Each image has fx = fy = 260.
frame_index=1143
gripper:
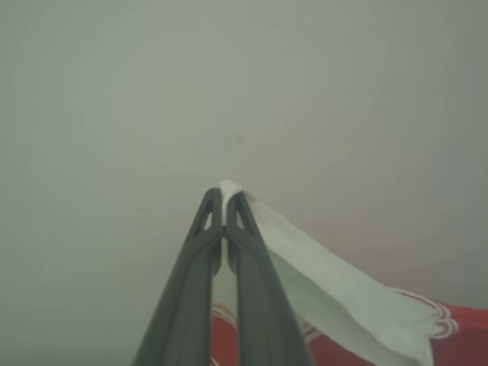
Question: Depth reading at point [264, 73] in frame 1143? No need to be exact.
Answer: ~286 mm

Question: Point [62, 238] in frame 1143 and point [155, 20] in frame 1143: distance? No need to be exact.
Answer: ~292 mm

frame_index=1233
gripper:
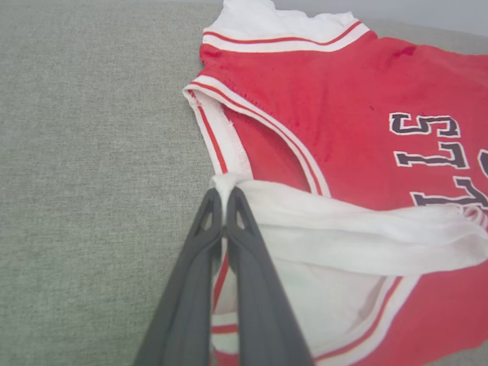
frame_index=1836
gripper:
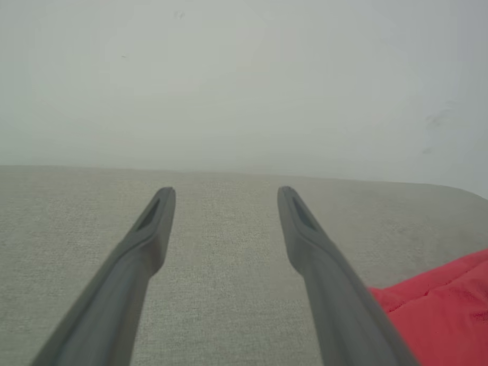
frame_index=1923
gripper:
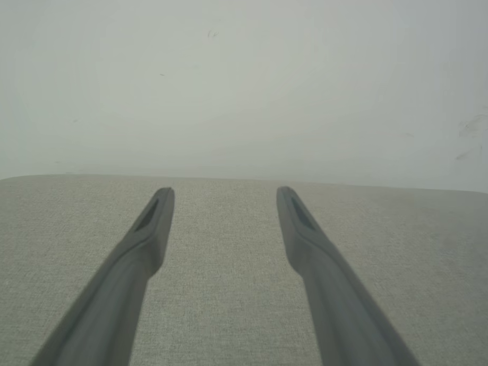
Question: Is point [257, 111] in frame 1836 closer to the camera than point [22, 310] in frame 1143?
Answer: No

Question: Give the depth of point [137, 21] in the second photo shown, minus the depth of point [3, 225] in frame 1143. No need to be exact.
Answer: -84 mm

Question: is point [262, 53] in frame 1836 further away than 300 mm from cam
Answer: Yes

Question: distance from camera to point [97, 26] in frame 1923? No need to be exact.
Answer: ~519 mm

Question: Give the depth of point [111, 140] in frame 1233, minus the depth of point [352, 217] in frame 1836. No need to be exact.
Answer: -225 mm

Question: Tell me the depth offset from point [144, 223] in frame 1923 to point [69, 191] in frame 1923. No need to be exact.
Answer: ~315 mm

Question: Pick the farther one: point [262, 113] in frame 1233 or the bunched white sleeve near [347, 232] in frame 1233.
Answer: Point [262, 113] in frame 1233

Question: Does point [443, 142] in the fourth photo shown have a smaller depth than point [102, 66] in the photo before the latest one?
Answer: No

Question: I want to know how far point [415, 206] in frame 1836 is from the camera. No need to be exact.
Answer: ~460 mm

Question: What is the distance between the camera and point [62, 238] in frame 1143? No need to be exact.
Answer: ~333 mm

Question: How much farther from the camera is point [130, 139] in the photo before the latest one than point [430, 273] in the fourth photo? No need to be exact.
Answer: 292 mm

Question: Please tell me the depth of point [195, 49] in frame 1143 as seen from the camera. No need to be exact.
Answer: ~273 mm

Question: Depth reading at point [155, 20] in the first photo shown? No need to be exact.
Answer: ~261 mm

